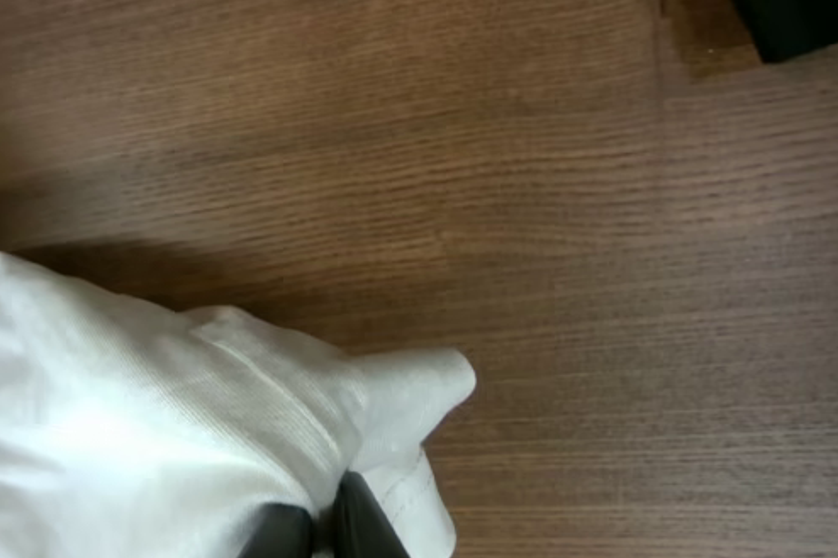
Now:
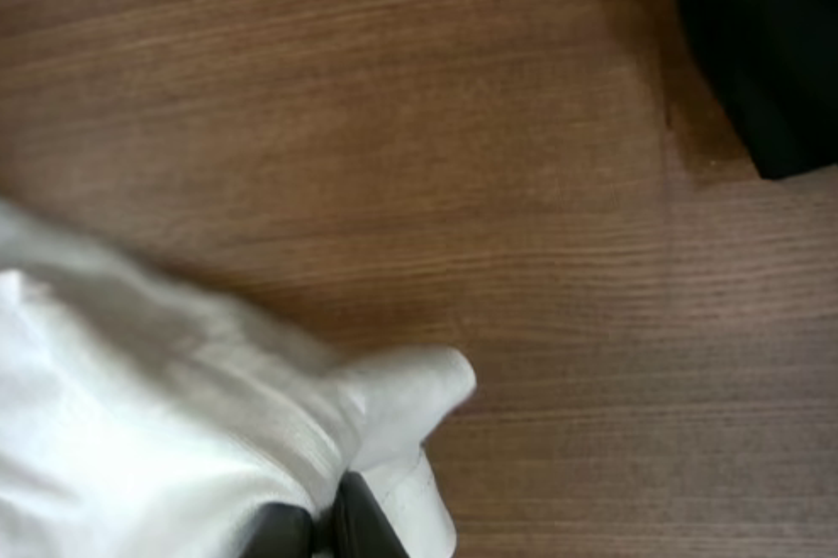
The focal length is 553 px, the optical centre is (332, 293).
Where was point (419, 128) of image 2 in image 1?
[391, 25]
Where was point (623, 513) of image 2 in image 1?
[611, 428]
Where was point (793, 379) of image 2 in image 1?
[788, 282]
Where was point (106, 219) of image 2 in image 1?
[58, 142]
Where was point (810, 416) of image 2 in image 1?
[804, 320]
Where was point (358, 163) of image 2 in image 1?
[326, 68]
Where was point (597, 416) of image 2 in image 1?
[585, 330]
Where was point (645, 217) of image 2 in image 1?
[636, 115]
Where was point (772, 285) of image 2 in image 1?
[770, 184]
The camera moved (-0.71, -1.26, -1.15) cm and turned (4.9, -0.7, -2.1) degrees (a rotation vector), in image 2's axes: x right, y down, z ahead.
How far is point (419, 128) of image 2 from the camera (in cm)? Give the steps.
In image 1: (391, 25)
Lens distortion: small
With the camera's turn undone = (391, 25) rotated by (-4.9, 0.7, 2.1) degrees = (404, 83)
Shift in y = 83 - 128 = -45 px
Pixels from centre = 83 - 293 = -210 px
Depth = (focal length · move down - pixels from centre · move ahead) / shift = (553 · (-1.26) - (-210) · (-1.15)) / (-45) = (-696.78 - 241.5) / (-45) = -938.28 / (-45) = 20.9 cm
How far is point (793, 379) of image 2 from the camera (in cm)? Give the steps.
In image 1: (788, 282)
Lens distortion: small
With the camera's turn undone = (788, 282) rotated by (-4.9, 0.7, 2.1) degrees = (800, 347)
Shift in y = 347 - 379 = -32 px
Pixels from centre = 347 - 293 = 54 px
Depth = (focal length · move down - pixels from centre · move ahead) / shift = (553 · (-1.26) - 54 · (-1.15)) / (-32) = (-696.78 - (-62.1)) / (-32) = -634.68 / (-32) = 19.8 cm
